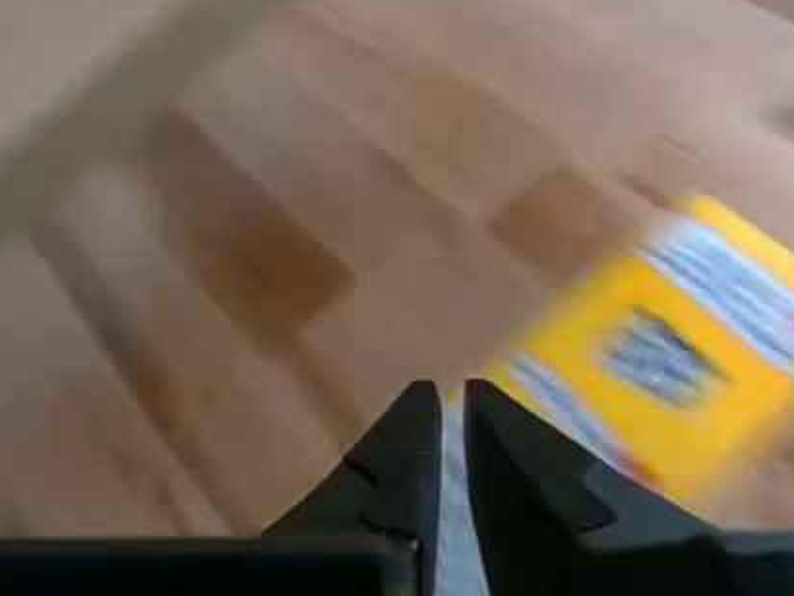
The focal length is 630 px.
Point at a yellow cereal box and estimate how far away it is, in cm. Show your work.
Position in the image: (696, 343)
Edges: (599, 261), (774, 439)
Apparent span = √((774 - 599)² + (439 - 261)²) = 250 px
Physical span ≈ 7.2 cm
Depth = focal length · physical span / apparent span = 630 · 7.2 / 250 = 18.1 cm
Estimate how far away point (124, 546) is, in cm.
3.5
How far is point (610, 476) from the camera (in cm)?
7.0
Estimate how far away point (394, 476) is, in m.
0.070
